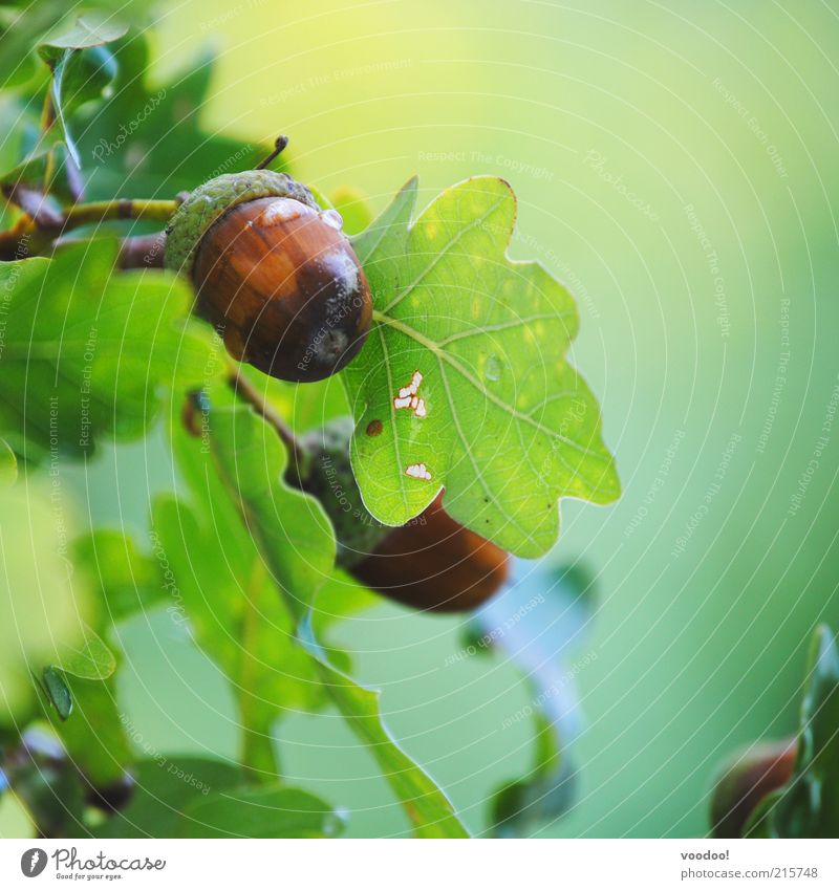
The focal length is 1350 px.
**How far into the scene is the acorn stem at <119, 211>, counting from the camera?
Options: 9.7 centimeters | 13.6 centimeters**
13.6 centimeters

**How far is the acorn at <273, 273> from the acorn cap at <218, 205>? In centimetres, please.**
1.0 centimeters.

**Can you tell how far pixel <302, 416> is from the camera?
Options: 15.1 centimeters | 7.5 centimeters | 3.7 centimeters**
15.1 centimeters

